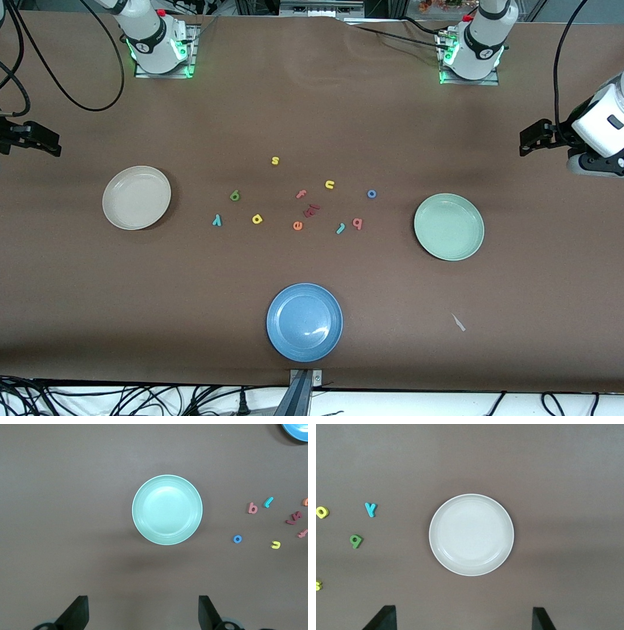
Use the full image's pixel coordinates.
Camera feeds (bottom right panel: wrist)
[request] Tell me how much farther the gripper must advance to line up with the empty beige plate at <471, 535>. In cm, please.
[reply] 39.9
